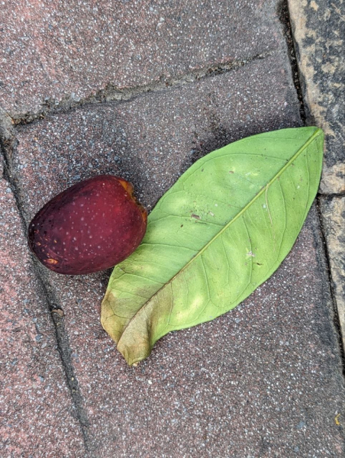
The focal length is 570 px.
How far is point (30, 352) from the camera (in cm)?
21.1
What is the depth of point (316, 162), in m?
0.209
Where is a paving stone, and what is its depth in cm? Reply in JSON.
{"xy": [153, 131], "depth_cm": 21.7}
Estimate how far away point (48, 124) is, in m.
0.212
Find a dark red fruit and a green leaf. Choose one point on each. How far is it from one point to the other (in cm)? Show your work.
Dark red fruit: pixel (88, 227), depth: about 18.8 cm
Green leaf: pixel (214, 237), depth: about 20.5 cm
Offset in the image plane: about 4.3 cm
Depth offset = 20.5 - 18.8 = 1.7 cm
Distance = sqrt(offset in the image plane^2 + depth offset^2) = sqrt(4.3^2 + 1.7^2) = 4.6 cm
